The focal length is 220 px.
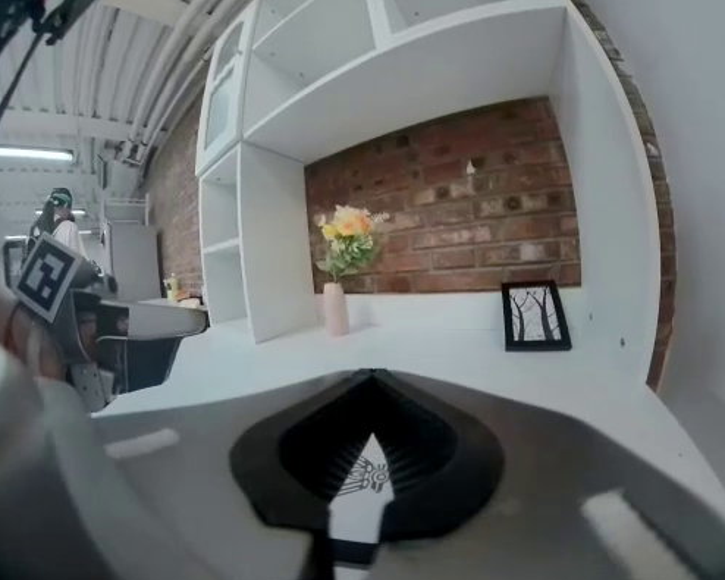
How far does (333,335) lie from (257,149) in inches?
20.09

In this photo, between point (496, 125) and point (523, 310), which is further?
point (496, 125)

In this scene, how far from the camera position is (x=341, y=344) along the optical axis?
0.477 metres

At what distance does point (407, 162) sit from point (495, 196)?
0.253m

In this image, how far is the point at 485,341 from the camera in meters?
0.391

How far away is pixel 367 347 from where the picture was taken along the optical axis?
17.69 inches

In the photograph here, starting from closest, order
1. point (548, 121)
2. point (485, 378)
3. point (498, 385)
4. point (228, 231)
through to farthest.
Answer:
point (498, 385) < point (485, 378) < point (548, 121) < point (228, 231)

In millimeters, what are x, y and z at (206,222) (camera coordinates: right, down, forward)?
(-503, -202, 609)

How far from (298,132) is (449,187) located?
40.1cm

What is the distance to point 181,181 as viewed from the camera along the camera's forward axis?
1429 mm

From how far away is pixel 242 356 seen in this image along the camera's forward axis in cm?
44.6

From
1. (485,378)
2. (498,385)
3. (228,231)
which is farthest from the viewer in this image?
(228,231)

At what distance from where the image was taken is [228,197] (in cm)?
65.9

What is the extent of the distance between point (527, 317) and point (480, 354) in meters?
0.111

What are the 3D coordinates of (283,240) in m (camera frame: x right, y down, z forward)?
(-0.213, -0.131, 0.572)

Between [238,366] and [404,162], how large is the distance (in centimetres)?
63.2

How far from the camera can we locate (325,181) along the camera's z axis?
0.688 m

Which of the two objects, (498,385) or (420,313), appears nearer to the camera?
(498,385)

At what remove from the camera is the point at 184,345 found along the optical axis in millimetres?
506

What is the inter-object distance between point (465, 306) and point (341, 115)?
0.502 metres

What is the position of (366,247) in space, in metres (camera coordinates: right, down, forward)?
(0.007, -0.084, 0.431)

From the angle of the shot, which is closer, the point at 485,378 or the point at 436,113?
the point at 485,378

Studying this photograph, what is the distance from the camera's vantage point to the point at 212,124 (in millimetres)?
505
